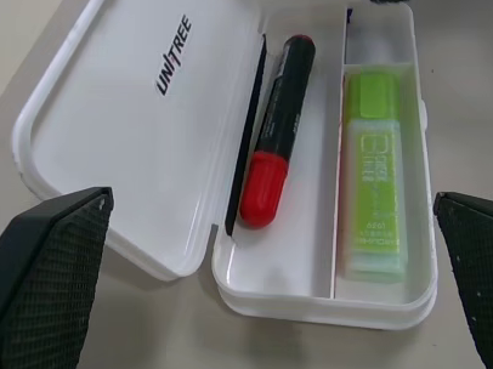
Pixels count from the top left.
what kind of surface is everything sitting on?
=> a plain greyish surface
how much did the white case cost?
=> can't tell from the photo
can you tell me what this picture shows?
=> an open white case with a black and red marker and a light green stick-shaped item inside, seen between two dark gripper fingers.
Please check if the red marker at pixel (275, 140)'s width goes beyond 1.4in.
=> no
